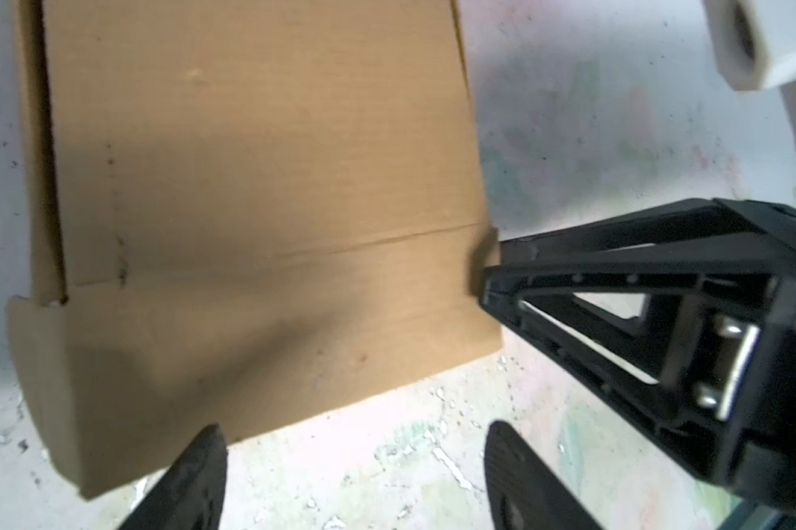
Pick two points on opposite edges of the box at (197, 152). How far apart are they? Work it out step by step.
Actual size ≈ 14.9 cm
Edges: (24, 155), (477, 149)
Size in the image = sqrt((477 - 24)^2 + (155 - 149)^2) = 453 px
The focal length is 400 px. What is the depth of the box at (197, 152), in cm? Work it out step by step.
Depth = focal length * actual size / size in the image = 400 * 14.9 / 453 = 13.2 cm
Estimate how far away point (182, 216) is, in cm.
11.6
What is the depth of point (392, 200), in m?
0.147
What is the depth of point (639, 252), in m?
0.124
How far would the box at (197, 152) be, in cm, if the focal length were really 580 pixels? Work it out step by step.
Depth = focal length * actual size / size in the image = 580 * 14.9 / 453 = 19.1 cm
